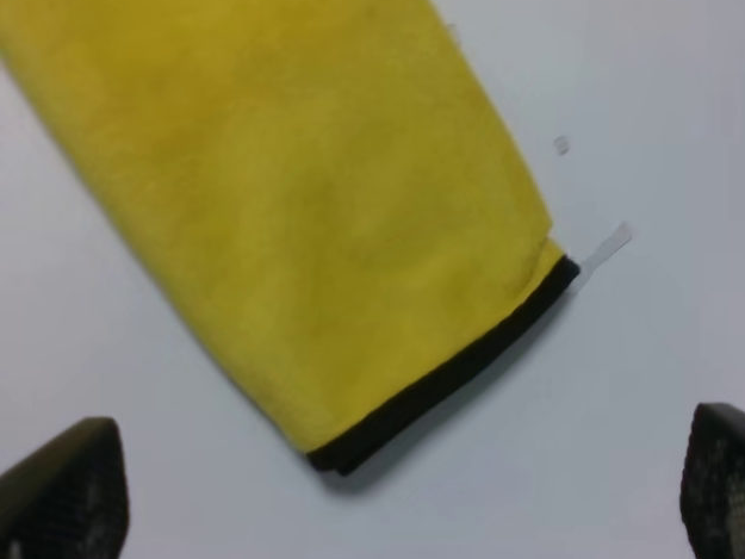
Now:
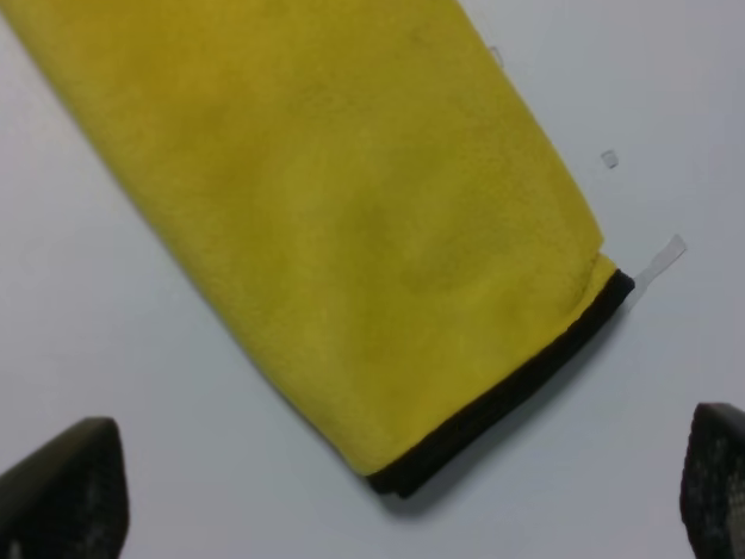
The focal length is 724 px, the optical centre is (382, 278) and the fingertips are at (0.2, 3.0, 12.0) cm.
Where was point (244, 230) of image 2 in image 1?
[188, 202]
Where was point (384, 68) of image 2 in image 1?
[339, 43]
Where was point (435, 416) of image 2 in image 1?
[378, 394]
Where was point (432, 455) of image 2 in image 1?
[373, 433]
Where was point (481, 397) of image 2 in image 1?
[426, 377]
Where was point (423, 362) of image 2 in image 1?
[368, 341]
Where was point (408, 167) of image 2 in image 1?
[359, 144]
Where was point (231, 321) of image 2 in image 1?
[172, 293]
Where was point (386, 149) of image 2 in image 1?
[338, 125]
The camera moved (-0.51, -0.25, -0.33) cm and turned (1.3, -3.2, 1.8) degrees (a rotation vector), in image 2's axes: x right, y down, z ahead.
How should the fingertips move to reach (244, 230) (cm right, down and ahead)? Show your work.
Same point in image 1: (188, 202)
Lens distortion: small
With the camera's turn undone = (188, 202) rotated by (-1.3, 3.2, -1.8) degrees = (229, 225)
Shift in x = 229 - 244 = -15 px
Pixels from centre = 229 - 382 = -153 px
Depth = (focal length · move right - pixels from centre · move ahead) / shift = (724 · (-0.51) - (-153) · (-0.33)) / (-15) = (-369.24 - 50.49) / (-15) = -419.73 / (-15) = 28.0 cm
Right of the camera = (x - centre x) · depth / focal length = (244 - 382) · 28.0 / 724 = -5.3 cm
Down from the camera = (y - centre y) · depth / focal length = (230 - 278) · 28.0 / 724 = -1.9 cm
From the fingertips = (right, down, depth) - fingertips = (-5.3, -1.9, 28.0) - (0.2, 3.0, 12.0) = (-5.5, -4.9, 16.0) cm
Would closing now pinch that exact spot? no
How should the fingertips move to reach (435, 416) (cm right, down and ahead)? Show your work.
Same point in image 1: (378, 394)
Lens distortion: small
With the camera's turn undone = (378, 394) rotated by (-1.3, 3.2, -1.8) degrees = (422, 411)
Shift in x = 422 - 435 = -13 px
Pixels from centre = 422 - 382 = 40 px
Depth = (focal length · move right - pixels from centre · move ahead) / shift = (724 · (-0.51) - 40 · (-0.33)) / (-13) = (-369.24 - (-13.2)) / (-13) = -356.04 / (-13) = 27.4 cm
Right of the camera = (x - centre x) · depth / focal length = (435 - 382) · 27.4 / 724 = 2.0 cm
Down from the camera = (y - centre y) · depth / focal length = (416 - 278) · 27.4 / 724 = 5.2 cm
From the fingertips = (right, down, depth) - fingertips = (2.0, 5.2, 27.4) - (0.2, 3.0, 12.0) = (1.8, 2.2, 15.4) cm
Would closing now pinch that exact spot? no
